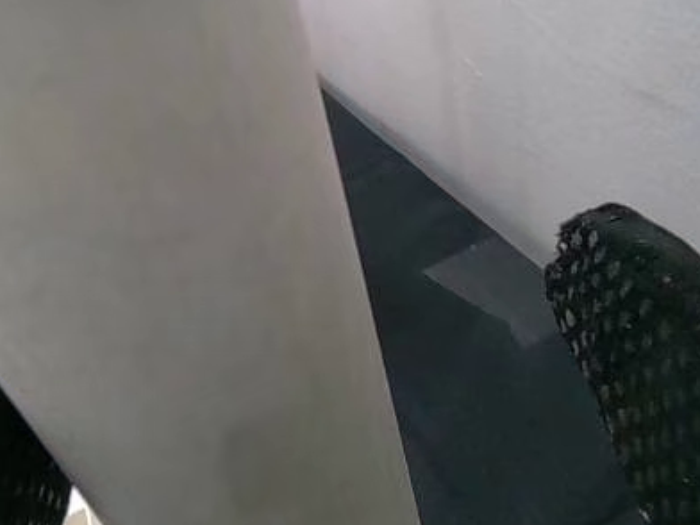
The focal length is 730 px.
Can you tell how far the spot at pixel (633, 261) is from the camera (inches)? About 3.4 inches
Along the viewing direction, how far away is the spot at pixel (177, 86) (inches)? About 2.1 inches
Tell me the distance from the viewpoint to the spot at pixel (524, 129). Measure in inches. About 17.8 inches
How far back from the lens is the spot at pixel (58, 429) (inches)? About 2.6 inches
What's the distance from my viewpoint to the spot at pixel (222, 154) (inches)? About 2.2 inches
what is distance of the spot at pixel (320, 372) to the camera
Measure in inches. About 2.7 inches
